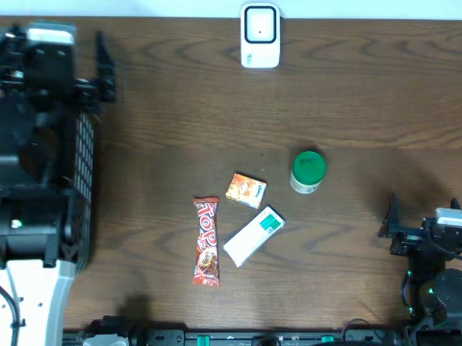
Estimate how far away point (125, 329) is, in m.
0.687
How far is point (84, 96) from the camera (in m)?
0.515
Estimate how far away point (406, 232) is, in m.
0.698
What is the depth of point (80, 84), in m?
0.495
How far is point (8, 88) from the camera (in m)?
0.487
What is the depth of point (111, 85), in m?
0.533
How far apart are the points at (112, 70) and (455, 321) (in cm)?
54.9
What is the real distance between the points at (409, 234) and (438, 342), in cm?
16.1
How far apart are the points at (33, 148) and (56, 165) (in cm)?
6.0
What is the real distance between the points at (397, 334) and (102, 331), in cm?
46.6
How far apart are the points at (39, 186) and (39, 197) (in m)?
0.039
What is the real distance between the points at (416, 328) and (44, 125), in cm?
56.8
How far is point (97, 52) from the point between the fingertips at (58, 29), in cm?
7.2
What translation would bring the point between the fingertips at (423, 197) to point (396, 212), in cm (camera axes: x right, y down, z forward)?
-6.1, 2.3, -4.0
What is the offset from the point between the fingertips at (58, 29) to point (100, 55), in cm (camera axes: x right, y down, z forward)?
6.2, 4.0, -2.8
